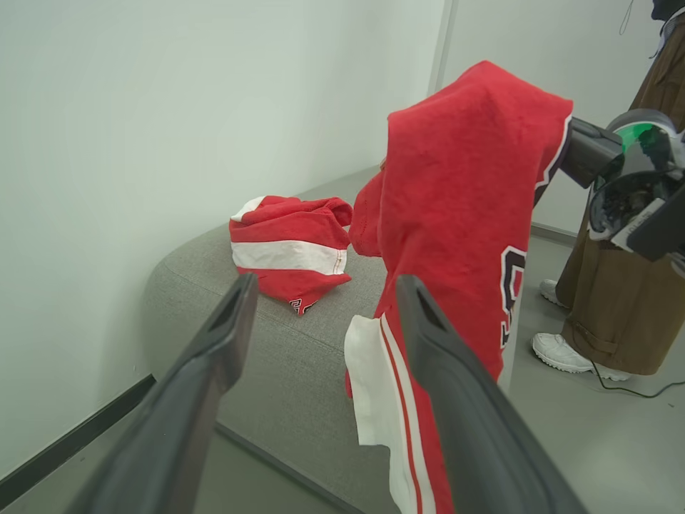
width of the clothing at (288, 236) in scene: 16.1 centimeters
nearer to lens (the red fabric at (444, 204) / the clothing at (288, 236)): the red fabric
